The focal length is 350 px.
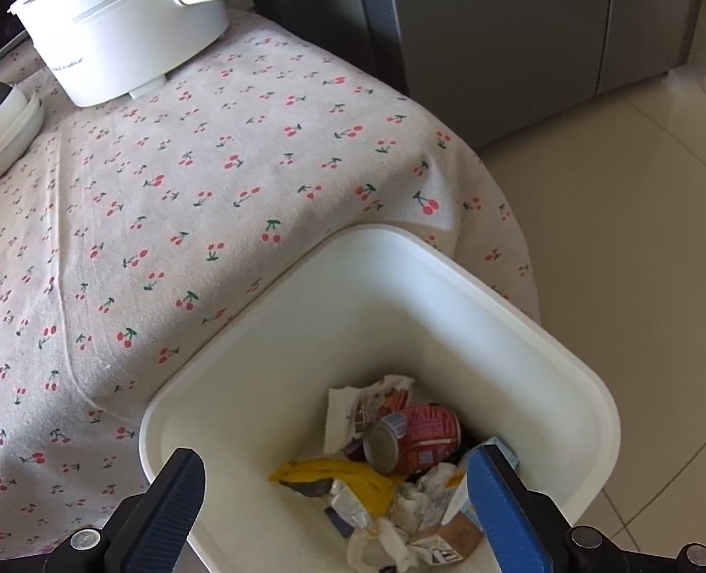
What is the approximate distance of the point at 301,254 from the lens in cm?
25.0

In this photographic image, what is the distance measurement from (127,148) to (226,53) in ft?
0.52

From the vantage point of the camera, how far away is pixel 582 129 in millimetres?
663

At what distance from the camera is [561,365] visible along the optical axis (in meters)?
0.21

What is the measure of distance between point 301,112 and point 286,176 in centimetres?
7.3

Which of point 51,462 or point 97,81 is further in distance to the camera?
point 97,81

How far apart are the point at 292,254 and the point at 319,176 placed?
47 millimetres

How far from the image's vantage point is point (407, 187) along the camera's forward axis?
25.1 centimetres

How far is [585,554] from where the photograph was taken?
61 mm

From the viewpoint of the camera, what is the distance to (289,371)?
321mm

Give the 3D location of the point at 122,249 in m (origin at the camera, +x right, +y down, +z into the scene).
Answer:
(-0.146, -0.027, 0.241)

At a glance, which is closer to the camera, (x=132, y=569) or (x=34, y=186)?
(x=132, y=569)

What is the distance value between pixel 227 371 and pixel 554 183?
571 mm

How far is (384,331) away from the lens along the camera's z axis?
36.7 cm

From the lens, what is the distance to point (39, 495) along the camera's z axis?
20.9cm

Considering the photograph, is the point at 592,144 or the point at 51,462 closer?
the point at 51,462

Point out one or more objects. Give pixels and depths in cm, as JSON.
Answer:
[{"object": "banana peel", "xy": [343, 476], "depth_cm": 34.7}, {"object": "red can", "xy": [423, 436], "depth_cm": 37.0}, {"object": "white bin", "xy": [555, 350], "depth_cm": 21.4}]

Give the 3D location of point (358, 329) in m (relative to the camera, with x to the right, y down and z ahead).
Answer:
(0.004, 0.036, 0.351)
